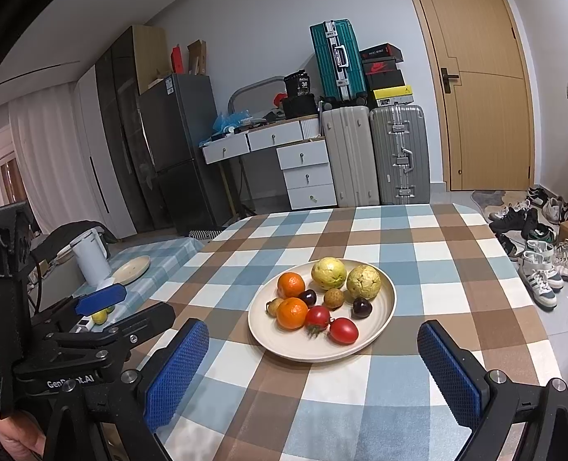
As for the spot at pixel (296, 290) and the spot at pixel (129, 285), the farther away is the spot at pixel (129, 285).
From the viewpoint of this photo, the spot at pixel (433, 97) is 1.59 metres away.
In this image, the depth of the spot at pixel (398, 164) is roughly 1.47 metres.
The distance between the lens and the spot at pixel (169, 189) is 2.23 metres.
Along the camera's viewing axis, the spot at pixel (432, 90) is 1.56 metres out.
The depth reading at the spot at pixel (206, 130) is 2.08 metres.
